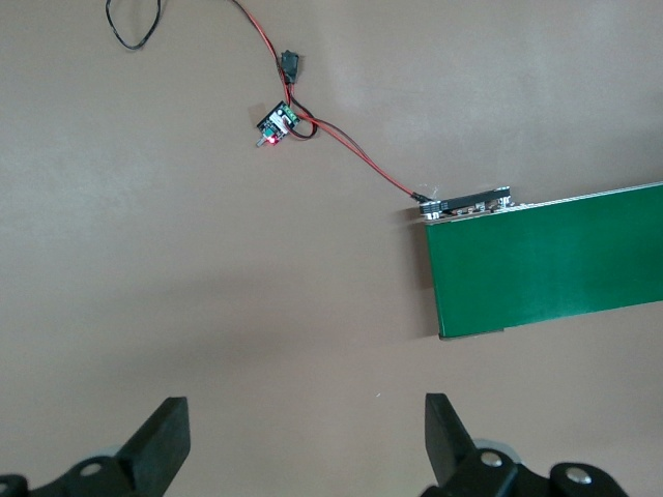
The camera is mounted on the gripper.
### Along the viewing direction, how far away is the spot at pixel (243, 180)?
The estimated depth of the spot at pixel (243, 180) from the camera is 553 mm.

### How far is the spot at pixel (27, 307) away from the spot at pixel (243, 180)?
The real-world distance between the spot at pixel (27, 307) and the spot at pixel (243, 180) is approximately 373 mm.

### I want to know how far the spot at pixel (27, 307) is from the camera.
The camera is separated from the spot at pixel (27, 307) by 584 mm.

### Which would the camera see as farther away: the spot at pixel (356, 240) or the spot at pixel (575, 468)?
Measured from the camera, the farther of the spot at pixel (356, 240) and the spot at pixel (575, 468) is the spot at pixel (356, 240).

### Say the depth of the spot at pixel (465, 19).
The camera sees the spot at pixel (465, 19) at a depth of 517 mm.

